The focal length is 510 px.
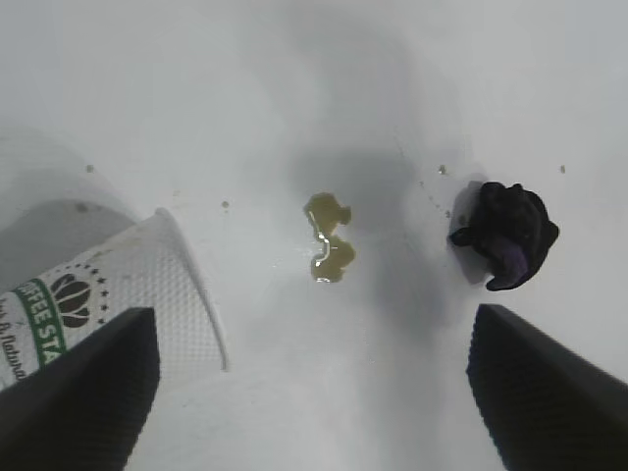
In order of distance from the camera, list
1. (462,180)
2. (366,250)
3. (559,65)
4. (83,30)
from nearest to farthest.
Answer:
1. (83,30)
2. (366,250)
3. (462,180)
4. (559,65)

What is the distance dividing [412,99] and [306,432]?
0.792 ft

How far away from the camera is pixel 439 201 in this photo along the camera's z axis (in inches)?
15.24

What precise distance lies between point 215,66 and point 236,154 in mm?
51

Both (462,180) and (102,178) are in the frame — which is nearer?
(102,178)

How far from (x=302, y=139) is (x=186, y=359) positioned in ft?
0.538

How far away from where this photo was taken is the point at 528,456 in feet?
0.320

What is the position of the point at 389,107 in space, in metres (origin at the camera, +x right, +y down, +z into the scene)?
(0.049, -0.081, 0.359)

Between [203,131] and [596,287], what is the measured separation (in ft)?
1.411

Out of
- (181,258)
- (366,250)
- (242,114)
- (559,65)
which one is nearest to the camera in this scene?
(181,258)

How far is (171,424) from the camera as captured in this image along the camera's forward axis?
0.279m

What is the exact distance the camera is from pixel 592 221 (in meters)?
0.510

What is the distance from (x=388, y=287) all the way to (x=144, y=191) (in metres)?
0.181

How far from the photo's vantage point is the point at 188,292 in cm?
20.3

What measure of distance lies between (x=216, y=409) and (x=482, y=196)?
24.8 centimetres

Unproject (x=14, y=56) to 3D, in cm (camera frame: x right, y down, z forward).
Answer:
(-14.3, -7.7, 23.8)

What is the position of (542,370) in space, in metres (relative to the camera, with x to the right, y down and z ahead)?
(0.040, 0.027, 0.091)

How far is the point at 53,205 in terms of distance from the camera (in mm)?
246

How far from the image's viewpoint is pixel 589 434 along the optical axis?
77 mm

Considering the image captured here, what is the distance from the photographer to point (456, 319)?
1.326 ft

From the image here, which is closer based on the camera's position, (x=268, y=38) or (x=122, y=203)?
(x=122, y=203)

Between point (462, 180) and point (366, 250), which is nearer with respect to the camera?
point (366, 250)

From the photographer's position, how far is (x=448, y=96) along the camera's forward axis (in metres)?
0.391
